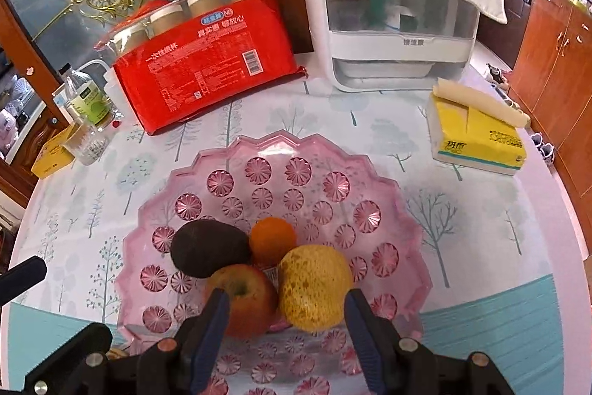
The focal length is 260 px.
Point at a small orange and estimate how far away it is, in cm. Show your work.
Pixel: (272, 235)
Edge pixels: (272, 216), (272, 265)
Span in the image = 265 - 216 = 49 px
Real span: about 4.7 cm
Depth = focal length * real span / span in the image = 260 * 4.7 / 49 = 24.9 cm
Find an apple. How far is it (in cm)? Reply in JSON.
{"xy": [253, 297], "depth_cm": 20.0}
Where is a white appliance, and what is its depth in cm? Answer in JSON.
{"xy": [362, 10], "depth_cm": 23.9}
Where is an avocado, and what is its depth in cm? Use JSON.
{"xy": [204, 247], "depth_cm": 22.5}
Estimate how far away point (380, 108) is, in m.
0.345
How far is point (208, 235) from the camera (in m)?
0.226
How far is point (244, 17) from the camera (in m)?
0.300
